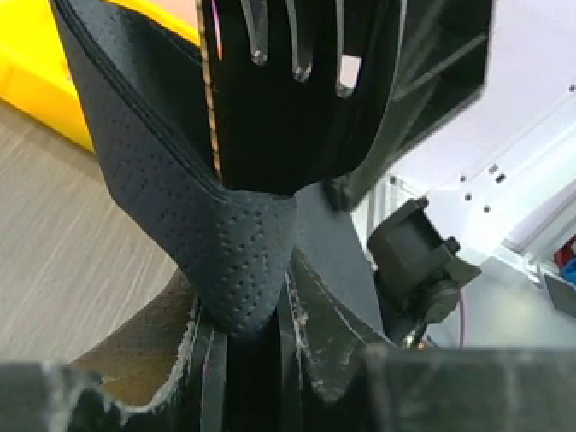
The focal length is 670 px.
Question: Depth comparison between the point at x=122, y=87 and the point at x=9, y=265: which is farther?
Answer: point at x=9, y=265

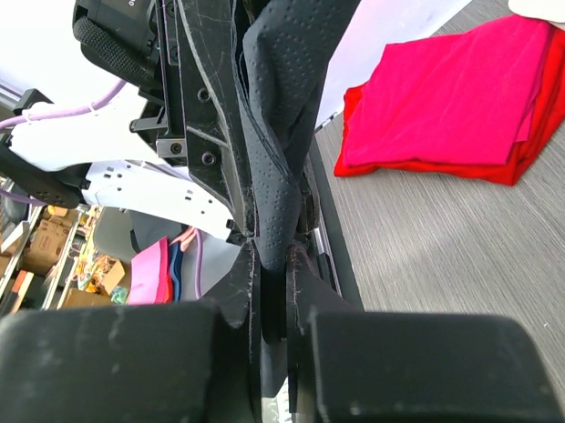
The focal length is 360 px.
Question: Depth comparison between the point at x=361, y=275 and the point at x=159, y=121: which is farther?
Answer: point at x=361, y=275

